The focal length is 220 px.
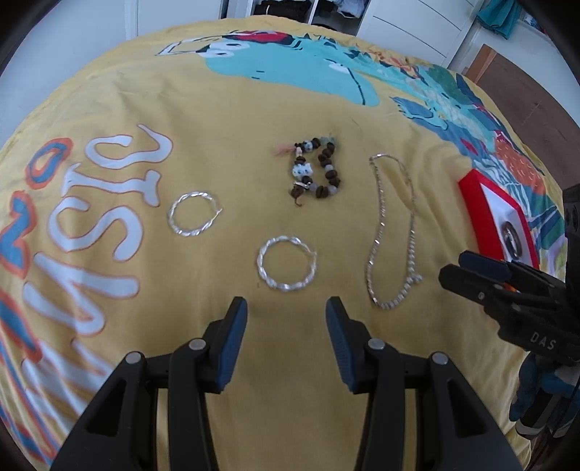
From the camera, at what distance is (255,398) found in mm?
107

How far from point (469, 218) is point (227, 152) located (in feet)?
1.013

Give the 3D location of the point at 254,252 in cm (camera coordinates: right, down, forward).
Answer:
(-2.2, 0.6, 15.0)

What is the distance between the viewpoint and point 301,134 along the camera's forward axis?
0.688ft

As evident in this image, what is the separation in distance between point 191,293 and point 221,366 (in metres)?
0.069

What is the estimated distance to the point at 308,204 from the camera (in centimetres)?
17.5

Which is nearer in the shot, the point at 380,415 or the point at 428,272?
the point at 380,415

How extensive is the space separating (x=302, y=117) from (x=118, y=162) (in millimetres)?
200

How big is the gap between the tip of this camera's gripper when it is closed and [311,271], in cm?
3.1

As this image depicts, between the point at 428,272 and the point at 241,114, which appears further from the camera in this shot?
the point at 241,114

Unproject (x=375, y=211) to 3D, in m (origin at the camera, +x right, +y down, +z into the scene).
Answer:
(0.079, -0.029, 0.187)

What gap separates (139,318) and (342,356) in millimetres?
114

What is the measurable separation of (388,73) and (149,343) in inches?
29.35

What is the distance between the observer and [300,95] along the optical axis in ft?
0.815

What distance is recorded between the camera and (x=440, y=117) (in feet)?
1.231

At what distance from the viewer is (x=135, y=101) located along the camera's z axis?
18.8cm

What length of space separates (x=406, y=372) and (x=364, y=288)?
0.091m

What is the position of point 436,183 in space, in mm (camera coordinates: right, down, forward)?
(194, -79, 233)

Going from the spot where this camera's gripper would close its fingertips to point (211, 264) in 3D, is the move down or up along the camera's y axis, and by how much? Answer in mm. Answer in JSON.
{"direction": "up", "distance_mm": 22}

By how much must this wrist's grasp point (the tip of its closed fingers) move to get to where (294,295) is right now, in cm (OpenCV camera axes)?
(0.5, -0.2, 1.1)

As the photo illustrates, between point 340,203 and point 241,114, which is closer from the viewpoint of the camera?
point 340,203

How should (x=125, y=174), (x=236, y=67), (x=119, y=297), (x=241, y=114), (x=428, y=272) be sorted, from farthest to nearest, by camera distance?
(x=236, y=67) → (x=241, y=114) → (x=428, y=272) → (x=125, y=174) → (x=119, y=297)

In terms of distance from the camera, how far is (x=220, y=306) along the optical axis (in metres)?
0.128

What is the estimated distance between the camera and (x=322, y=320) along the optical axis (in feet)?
0.452

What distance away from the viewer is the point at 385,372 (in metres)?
0.061

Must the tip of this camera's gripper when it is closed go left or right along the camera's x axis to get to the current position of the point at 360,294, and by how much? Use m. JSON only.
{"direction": "right", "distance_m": 0.053}

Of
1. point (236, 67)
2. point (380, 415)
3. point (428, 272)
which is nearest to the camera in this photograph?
point (380, 415)
